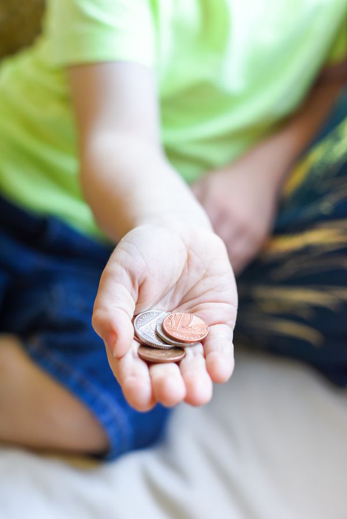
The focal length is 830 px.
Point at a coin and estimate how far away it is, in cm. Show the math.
Pixel: (160, 354)
Edge pixels: (138, 353), (184, 355)
Size in pixels = √((184 - 138)² + (355 - 353)²) = 46 px
True size ≈ 2.0 cm
Depth = focal length × true size / size in pixels = 830 × 2.0 / 46 = 36.1 cm
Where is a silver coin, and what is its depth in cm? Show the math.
Pixel: (169, 338)
Edge pixels: (156, 327), (194, 345)
Size in pixels = √((194 - 156)² + (345 - 327)²) = 42 px
True size ≈ 1.9 cm
Depth = focal length × true size / size in pixels = 830 × 1.9 / 42 = 37.5 cm
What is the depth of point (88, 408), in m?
0.496
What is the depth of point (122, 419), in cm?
49.7
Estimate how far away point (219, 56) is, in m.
0.543
